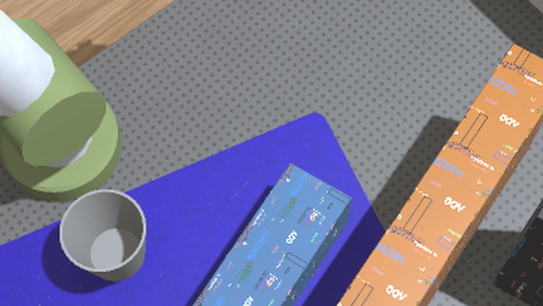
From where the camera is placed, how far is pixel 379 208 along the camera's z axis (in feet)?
3.37

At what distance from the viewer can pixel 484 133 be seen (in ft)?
2.84

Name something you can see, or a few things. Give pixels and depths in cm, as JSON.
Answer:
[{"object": "cup", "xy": [105, 235], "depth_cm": 102.1}, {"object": "box", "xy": [440, 215], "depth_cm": 83.6}]

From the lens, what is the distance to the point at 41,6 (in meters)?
1.91

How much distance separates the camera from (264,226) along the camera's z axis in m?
0.95
